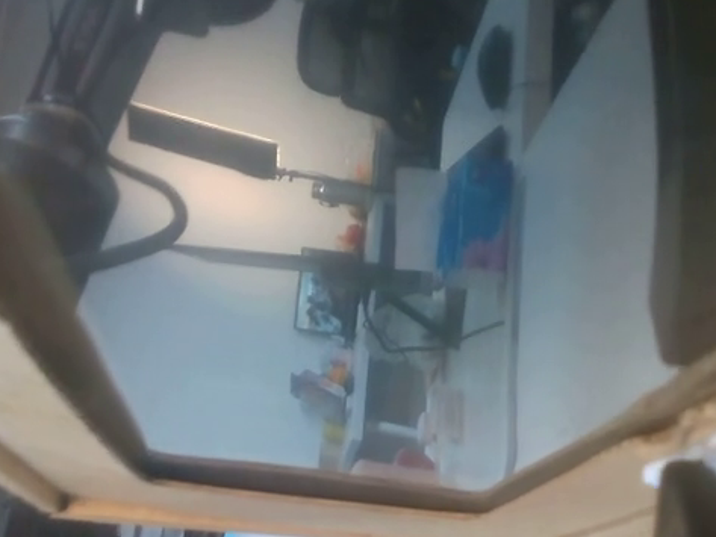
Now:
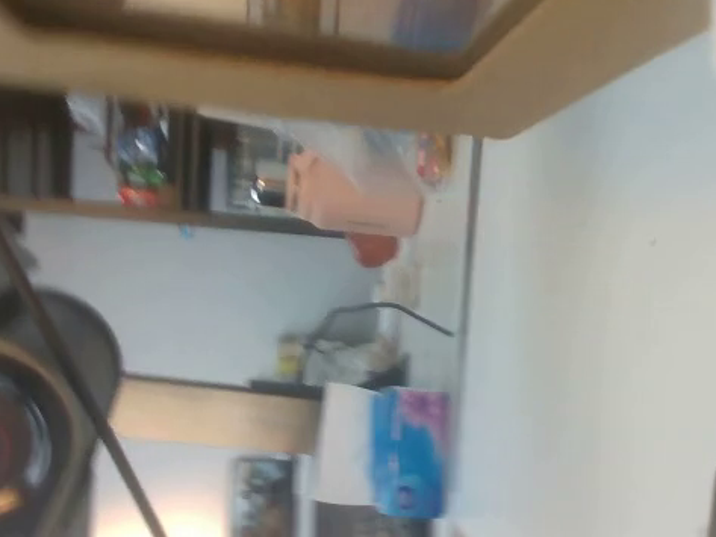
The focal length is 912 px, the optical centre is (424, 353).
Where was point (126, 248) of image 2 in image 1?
out of view
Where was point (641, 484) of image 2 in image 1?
out of view
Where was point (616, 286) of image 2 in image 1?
out of view
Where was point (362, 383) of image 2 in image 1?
out of view
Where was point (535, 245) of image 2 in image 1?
out of view
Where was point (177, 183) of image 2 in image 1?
out of view
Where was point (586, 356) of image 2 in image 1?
out of view
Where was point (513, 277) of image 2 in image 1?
out of view
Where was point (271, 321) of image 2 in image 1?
out of view
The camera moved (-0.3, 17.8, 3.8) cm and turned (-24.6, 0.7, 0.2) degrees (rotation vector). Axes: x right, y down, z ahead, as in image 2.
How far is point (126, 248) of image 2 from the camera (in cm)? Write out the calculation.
In image 1: out of view, so can't triangulate
Depth by eye: about 329.3 cm
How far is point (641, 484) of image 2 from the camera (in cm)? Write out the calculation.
In image 1: out of view, so can't triangulate
Depth by eye: about 49.1 cm
